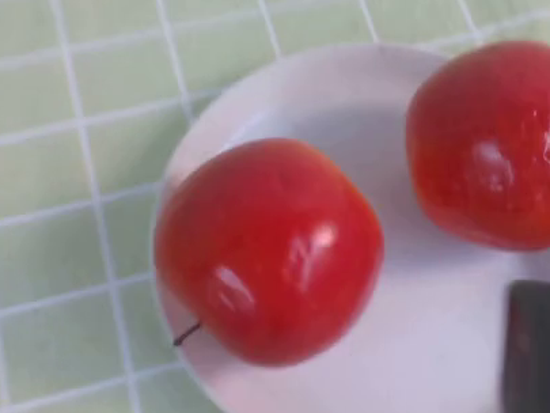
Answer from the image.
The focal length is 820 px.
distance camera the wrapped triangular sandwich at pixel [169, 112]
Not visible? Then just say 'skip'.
skip
Can you estimate how far the white plate at pixel [418, 371] is from the point at [272, 193]? Not visible? Then just say 'skip'.
11cm.
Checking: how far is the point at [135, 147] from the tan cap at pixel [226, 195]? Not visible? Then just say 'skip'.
skip
